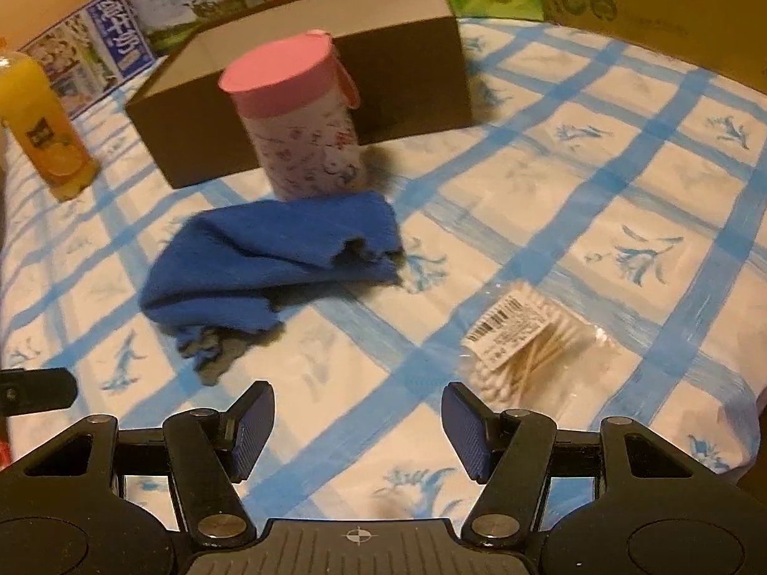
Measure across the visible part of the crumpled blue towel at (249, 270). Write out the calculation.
Actual size ~ 21.0 cm
Edge pixels: (149, 320), (388, 202)
Apparent size = sqrt((388 - 149)**2 + (320 - 202)**2) = 267 px
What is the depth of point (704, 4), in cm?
34.4
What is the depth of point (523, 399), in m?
0.23
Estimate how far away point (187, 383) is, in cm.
31.6
